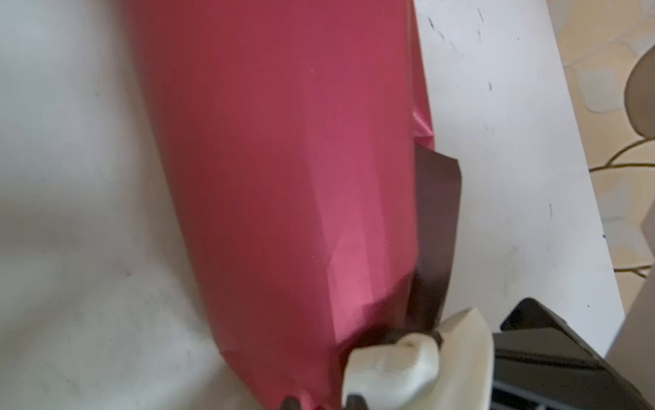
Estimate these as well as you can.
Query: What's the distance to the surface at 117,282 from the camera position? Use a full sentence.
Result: The surface at 117,282 has a depth from the camera of 0.131 metres.
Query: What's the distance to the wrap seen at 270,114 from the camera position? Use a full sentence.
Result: The wrap seen at 270,114 has a depth from the camera of 0.103 metres.
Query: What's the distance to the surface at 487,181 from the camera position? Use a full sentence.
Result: The surface at 487,181 has a depth from the camera of 0.323 metres.
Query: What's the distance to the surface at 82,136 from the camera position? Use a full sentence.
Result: The surface at 82,136 has a depth from the camera of 0.127 metres.
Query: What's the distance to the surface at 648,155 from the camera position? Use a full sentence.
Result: The surface at 648,155 has a depth from the camera of 0.537 metres.
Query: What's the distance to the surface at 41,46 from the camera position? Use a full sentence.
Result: The surface at 41,46 has a depth from the camera of 0.121 metres.
